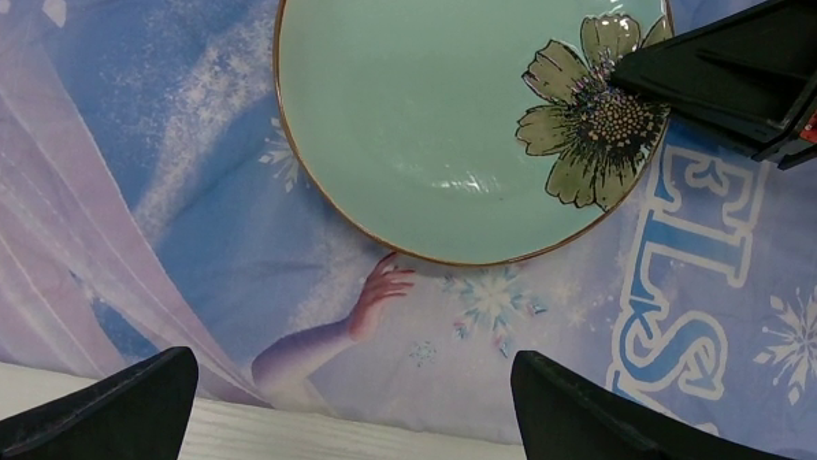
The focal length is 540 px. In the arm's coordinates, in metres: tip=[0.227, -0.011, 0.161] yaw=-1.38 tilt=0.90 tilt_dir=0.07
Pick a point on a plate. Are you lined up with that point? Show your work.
Plate: pixel (453, 115)
Spot straight below the gripper: (324, 331)
Error right in the image ≈ 0.067 m
Error up in the image ≈ 0.117 m
Image right, in the arm's axes = (cos(yaw), sin(yaw)) = (cos(-1.38), sin(-1.38)) = (0.190, -0.982)
Image up, in the arm's axes = (-sin(yaw), cos(yaw)) = (0.982, 0.190)
Move = error right · image right + error up · image up = 0.067 · (0.190, -0.982) + 0.117 · (0.982, 0.190) = (0.128, -0.044) m
Target = tip + move = (0.227, -0.011) + (0.128, -0.044) = (0.355, -0.055) m
Length of the move = √(0.128² + (-0.044)²) = 0.135 m
Lined up (within 0.02 m)? 0.135 ≥ 0.02, so no
